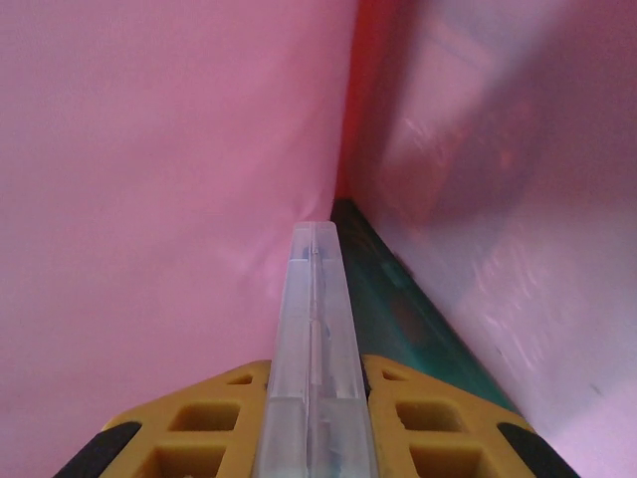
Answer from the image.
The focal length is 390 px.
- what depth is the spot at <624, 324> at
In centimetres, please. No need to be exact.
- In camera coordinates, the spot at <624, 324> has a depth of 11 centimetres.
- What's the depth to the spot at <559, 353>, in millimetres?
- Measured from the camera, the spot at <559, 353> is 134 millimetres away.
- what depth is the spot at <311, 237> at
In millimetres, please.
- From where the picture was taken, the spot at <311, 237> is about 122 millimetres away.
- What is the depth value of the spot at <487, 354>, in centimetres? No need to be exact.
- From the viewpoint of this photo, the spot at <487, 354> is 17 centimetres away.
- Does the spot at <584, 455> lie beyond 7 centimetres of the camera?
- yes
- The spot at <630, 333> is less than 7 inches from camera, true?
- yes
